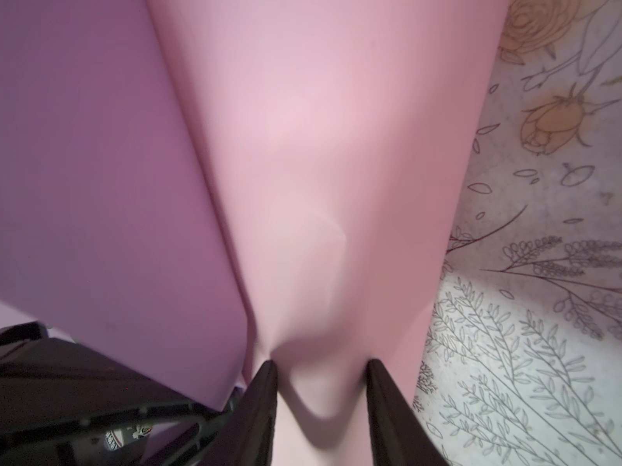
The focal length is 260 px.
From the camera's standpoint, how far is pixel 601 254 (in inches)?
3.58

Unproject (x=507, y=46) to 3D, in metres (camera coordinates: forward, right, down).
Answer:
(0.097, 0.077, -0.069)

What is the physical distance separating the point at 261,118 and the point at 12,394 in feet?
0.342

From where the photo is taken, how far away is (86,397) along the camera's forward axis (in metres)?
0.088

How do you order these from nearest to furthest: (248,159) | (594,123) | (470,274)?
(248,159) < (594,123) < (470,274)

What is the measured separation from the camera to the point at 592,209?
0.297 ft

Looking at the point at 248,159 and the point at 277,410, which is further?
the point at 277,410

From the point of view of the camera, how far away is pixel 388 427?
0.067 m

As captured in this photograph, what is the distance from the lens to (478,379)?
0.407 feet

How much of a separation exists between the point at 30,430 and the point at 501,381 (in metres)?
0.170

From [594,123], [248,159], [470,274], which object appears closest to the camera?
[248,159]

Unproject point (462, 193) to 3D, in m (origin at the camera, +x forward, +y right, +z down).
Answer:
(0.116, 0.069, -0.017)

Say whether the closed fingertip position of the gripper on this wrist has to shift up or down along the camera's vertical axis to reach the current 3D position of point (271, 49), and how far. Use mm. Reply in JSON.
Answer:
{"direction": "up", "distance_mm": 86}

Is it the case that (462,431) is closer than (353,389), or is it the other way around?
(353,389)

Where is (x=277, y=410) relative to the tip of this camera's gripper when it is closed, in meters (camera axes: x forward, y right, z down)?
(0.009, -0.016, 0.017)

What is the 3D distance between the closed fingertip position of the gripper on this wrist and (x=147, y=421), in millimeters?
59

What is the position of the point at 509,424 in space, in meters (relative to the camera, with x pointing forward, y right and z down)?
(0.119, 0.092, 0.083)

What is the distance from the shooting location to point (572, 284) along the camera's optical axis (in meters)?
0.097

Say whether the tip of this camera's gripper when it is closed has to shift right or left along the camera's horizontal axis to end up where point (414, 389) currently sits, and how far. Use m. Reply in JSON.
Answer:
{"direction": "right", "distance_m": 0.053}

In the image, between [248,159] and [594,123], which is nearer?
[248,159]

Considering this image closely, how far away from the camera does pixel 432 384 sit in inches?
5.47

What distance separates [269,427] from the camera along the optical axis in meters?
0.084

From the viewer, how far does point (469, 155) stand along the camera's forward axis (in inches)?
4.39

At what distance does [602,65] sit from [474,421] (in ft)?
0.491

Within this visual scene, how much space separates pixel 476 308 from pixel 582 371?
0.040 meters

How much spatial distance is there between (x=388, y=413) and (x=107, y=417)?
0.087 m

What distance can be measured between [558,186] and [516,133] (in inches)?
0.98
